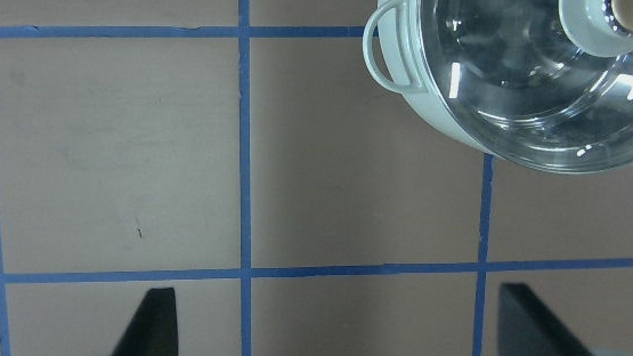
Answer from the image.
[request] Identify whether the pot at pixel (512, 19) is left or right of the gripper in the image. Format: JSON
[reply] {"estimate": "right"}
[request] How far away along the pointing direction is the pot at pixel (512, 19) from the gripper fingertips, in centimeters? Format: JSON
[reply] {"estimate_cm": 31.5}
